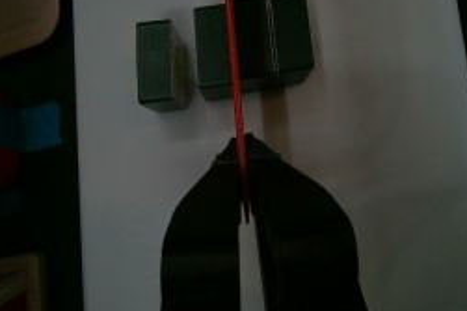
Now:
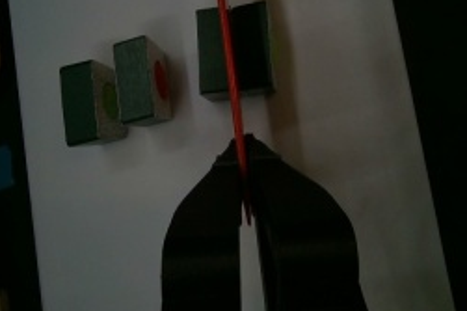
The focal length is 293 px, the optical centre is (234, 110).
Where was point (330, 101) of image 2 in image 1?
[390, 103]
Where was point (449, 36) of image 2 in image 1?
out of view
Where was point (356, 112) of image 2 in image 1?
[414, 116]
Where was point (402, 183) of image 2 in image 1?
[456, 188]
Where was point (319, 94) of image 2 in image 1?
[379, 94]
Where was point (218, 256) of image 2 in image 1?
on the gripper
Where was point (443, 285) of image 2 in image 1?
out of view
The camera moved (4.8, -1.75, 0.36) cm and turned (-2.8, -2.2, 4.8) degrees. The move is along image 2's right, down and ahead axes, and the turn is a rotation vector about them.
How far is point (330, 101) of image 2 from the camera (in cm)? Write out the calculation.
Same point in image 1: (390, 103)
Lens distortion: small
Without the rotation = (390, 103) rotated by (2.8, 2.2, -4.8) degrees = (404, 74)
Disparity in x = 404 - 330 = 74 px
Pixels from centre = 404 - 234 = 170 px
Depth = (focal length * move right - pixels from centre * move ahead) / disparity = (293 * 4.8 - 170 * 0.36) / 74 = (1406.4 - 61.2) / 74 = 1345.2 / 74 = 18.2 cm
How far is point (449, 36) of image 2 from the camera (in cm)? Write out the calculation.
Same point in image 1: out of view, so can't triangulate
Depth by eye ~ 17.4 cm
